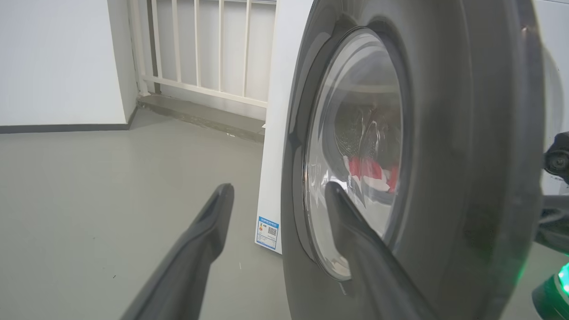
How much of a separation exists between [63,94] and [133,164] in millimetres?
760

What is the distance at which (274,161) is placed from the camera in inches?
22.87

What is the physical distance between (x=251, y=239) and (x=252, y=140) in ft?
2.968

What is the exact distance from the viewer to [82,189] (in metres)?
0.915

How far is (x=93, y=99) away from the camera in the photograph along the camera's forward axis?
4.637ft

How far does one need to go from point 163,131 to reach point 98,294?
122.7 centimetres

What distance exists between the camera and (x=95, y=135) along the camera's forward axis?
142.2 cm

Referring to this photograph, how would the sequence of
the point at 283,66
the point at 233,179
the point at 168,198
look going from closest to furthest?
the point at 283,66 → the point at 168,198 → the point at 233,179

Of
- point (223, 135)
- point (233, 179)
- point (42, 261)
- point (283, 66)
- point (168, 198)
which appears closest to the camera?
point (283, 66)

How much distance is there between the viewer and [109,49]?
132.0 centimetres

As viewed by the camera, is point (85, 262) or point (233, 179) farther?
point (233, 179)

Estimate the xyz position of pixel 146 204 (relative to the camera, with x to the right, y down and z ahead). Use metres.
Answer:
(-0.544, 0.179, 0.879)

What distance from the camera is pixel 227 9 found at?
4.503 feet

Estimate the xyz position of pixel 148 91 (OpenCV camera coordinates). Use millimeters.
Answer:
(-1111, -563, 1839)

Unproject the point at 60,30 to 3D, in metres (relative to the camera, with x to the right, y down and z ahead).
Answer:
(-1.254, -0.731, 1.206)

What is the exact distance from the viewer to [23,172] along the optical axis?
3.172 ft

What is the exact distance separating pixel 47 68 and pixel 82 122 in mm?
355

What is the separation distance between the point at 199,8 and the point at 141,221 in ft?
4.336

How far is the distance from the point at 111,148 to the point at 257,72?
0.984m

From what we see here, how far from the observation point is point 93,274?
23.35 inches

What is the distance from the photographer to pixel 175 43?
5.028 feet

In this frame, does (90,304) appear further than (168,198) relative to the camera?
No

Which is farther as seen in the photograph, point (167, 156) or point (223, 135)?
point (223, 135)
